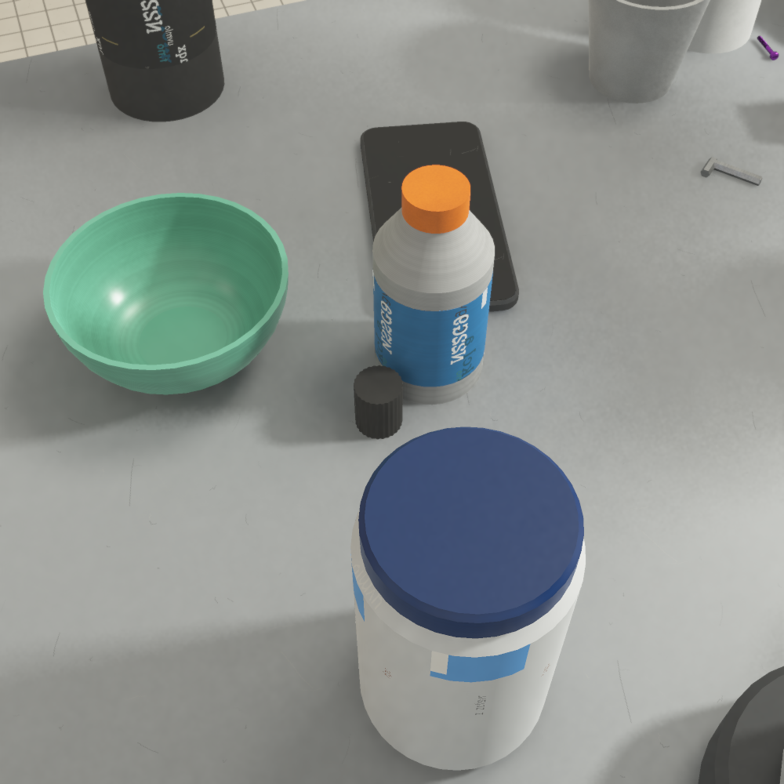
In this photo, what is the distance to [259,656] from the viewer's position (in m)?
0.447

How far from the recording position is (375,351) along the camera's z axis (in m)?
0.529

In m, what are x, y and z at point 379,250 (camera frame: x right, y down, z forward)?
(-0.006, -0.065, 0.473)

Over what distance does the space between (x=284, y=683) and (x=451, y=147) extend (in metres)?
0.349

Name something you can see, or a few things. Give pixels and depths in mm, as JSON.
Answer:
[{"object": "bolt", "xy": [768, 49], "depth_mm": 707}, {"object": "cap", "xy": [378, 401], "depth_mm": 494}]

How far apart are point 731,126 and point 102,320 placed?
411 millimetres

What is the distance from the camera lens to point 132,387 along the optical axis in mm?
496

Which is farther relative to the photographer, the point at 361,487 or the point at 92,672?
the point at 361,487

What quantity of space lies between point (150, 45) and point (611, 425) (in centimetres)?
35.6

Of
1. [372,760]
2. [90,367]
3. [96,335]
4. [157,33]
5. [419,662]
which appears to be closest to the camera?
[419,662]

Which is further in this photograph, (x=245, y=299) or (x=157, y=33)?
(x=157, y=33)

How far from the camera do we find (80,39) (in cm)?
205.5

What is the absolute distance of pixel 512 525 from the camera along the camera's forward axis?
328 mm

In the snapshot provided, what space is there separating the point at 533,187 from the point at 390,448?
0.690 feet

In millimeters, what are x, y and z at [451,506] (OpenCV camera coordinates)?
(19, 37, 332)

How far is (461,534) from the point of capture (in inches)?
12.85

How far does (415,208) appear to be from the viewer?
0.444m

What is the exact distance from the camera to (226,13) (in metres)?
2.109
